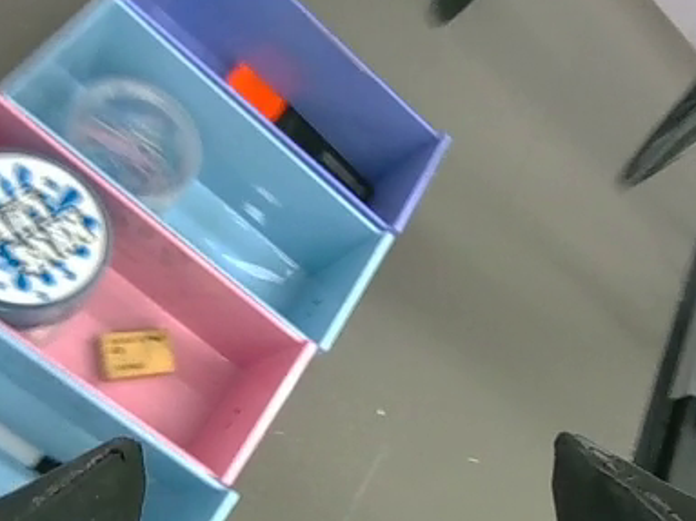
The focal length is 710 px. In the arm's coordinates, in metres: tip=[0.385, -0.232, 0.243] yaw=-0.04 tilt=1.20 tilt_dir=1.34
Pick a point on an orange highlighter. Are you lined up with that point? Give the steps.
Orange highlighter: at (260, 88)
Where the gripper would land, going straight down: (164, 512)
Offset right in the picture ≈ 0.039 m
Offset up in the picture ≈ 0.239 m
Picture right, in the arm's axes = (cos(yaw), sin(yaw)) = (cos(-0.04), sin(-0.04)) = (0.999, -0.040)
Picture up, in the arm's axes = (-sin(yaw), cos(yaw)) = (0.040, 0.999)
Move = offset right × picture right + offset up × picture up = 0.039 × (0.999, -0.040) + 0.239 × (0.040, 0.999) = (0.049, 0.237) m
Goal = tip + move = (0.385, -0.232) + (0.049, 0.237) = (0.434, 0.005) m
Length of the move = √(0.049² + 0.237²) = 0.242 m
Lined up (within 0.02 m)? 0.242 ≥ 0.02, so no
